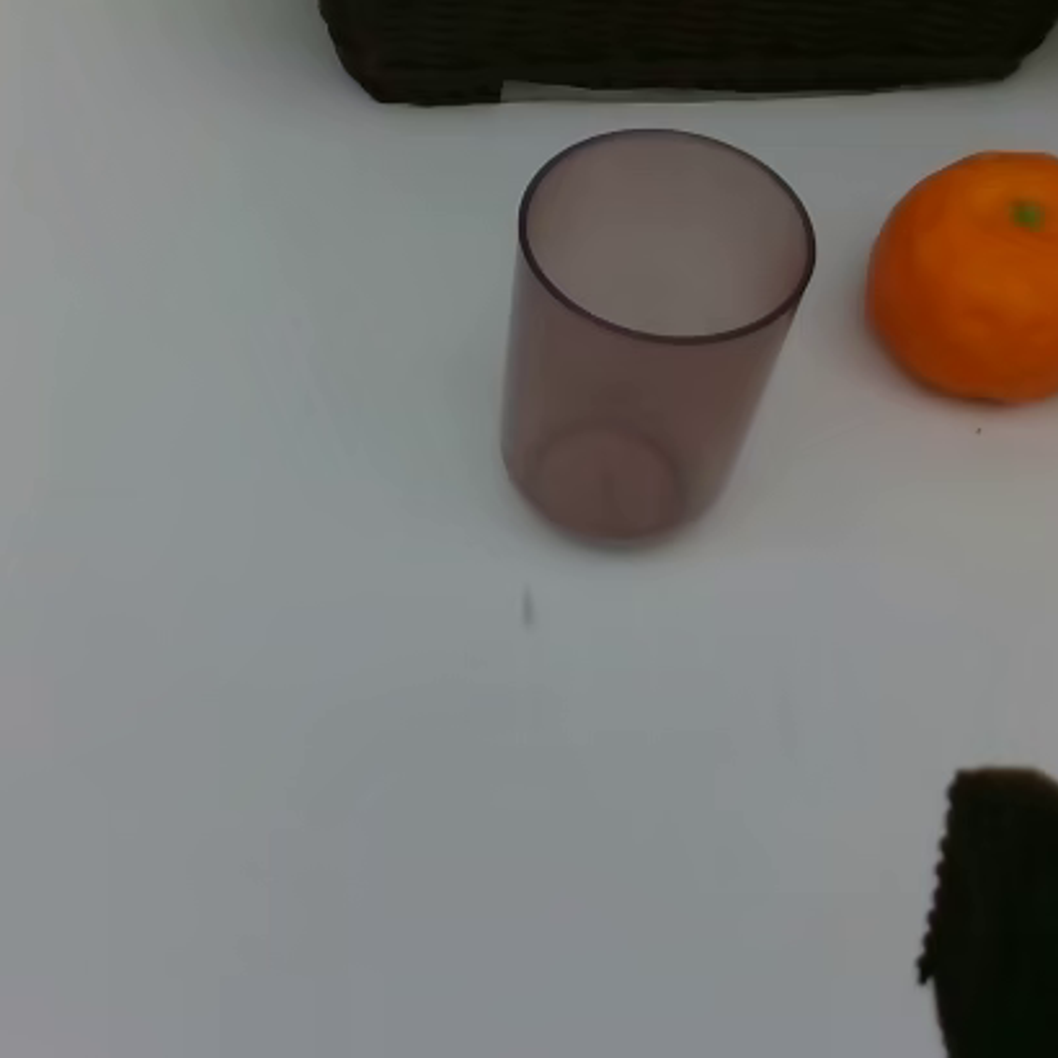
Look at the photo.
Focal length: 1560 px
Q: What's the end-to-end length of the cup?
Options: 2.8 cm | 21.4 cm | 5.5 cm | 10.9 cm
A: 10.9 cm
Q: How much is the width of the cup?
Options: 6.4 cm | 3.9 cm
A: 6.4 cm
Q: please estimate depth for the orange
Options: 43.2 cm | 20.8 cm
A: 43.2 cm
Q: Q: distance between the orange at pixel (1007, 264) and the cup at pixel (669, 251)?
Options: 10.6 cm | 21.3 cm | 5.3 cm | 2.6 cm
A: 10.6 cm
